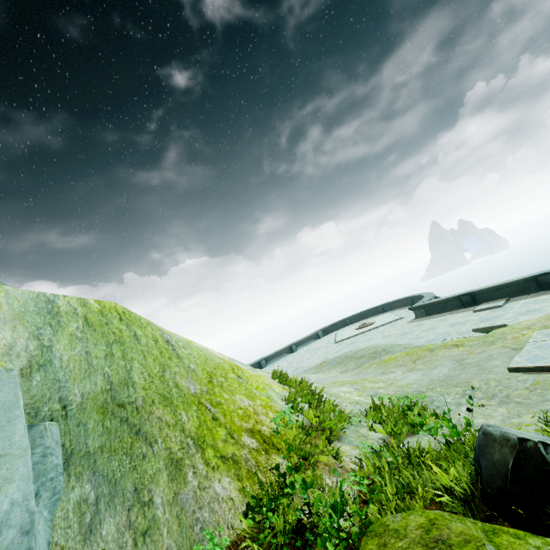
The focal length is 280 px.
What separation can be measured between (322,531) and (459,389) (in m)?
4.97

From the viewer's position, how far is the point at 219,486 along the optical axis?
3.41m

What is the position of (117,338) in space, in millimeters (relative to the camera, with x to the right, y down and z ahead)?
(-2607, 1044, 4547)

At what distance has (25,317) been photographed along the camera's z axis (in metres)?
4.14

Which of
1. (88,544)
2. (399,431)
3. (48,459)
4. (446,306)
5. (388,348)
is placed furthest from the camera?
(446,306)

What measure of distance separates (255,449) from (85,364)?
9.17 ft

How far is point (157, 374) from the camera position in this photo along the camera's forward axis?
4445 mm

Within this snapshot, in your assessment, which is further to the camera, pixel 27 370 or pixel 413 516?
pixel 27 370

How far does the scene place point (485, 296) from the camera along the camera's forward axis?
15.7 meters

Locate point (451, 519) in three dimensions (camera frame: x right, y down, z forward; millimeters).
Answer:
(1296, 1794, 2018)

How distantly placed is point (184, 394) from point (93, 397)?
4.01 ft

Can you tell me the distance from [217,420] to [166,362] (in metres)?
1.35

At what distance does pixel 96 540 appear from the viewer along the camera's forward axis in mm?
2807

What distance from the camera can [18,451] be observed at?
2154 millimetres

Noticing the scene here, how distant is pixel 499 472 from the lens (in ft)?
7.06

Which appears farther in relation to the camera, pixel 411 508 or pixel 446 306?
pixel 446 306

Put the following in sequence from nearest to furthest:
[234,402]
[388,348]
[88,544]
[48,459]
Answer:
[88,544]
[48,459]
[234,402]
[388,348]

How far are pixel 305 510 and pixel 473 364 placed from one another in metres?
6.45

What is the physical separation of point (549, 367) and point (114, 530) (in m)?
7.84

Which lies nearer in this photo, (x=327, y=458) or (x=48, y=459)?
(x=48, y=459)

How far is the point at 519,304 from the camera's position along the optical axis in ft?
42.6

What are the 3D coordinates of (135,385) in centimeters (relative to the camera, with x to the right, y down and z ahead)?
(-208, 165, 410)

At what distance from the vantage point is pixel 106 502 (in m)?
3.04
